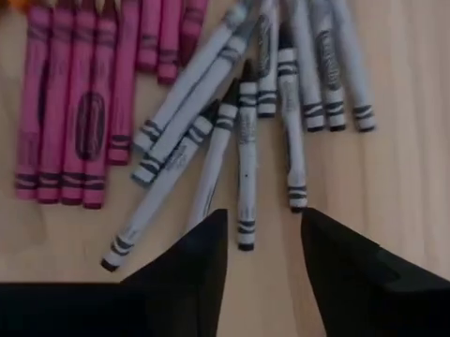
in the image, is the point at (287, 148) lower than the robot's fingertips No.
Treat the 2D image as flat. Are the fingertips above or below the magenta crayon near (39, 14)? The fingertips appear below the magenta crayon near (39, 14) in the 2D image.
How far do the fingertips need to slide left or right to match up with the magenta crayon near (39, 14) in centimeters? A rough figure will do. The lateral move that lines the hand up with the magenta crayon near (39, 14) is 9 centimeters to the left.
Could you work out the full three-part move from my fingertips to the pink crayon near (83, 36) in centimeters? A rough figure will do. In the tool frame, the pink crayon near (83, 36) is offset from the fingertips by 7 centimeters to the left, 6 centimeters up and 4 centimeters forward.
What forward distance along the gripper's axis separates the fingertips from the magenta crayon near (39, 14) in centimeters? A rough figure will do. The remaining forward travel before the fingers are even with the magenta crayon near (39, 14) is 4 centimeters.
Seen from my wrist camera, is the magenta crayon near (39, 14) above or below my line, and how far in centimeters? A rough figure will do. The up/down move of the end effector in its own frame that lines it up with the magenta crayon near (39, 14) is 7 centimeters up.
